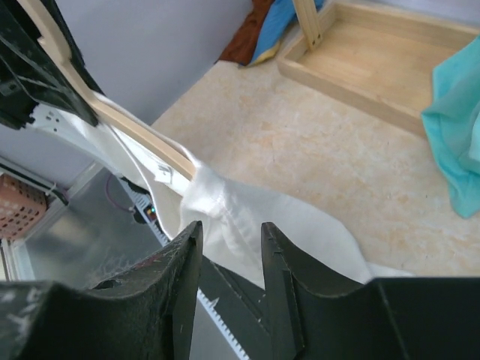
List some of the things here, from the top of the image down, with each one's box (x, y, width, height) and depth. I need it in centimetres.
wooden tray: [278, 0, 202, 136], 68.8 cm
turquoise cloth: [250, 0, 73, 64], 79.6 cm
turquoise cloth: [422, 37, 58, 181], 47.0 cm
brown plastic basket: [0, 174, 46, 66], 82.5 cm

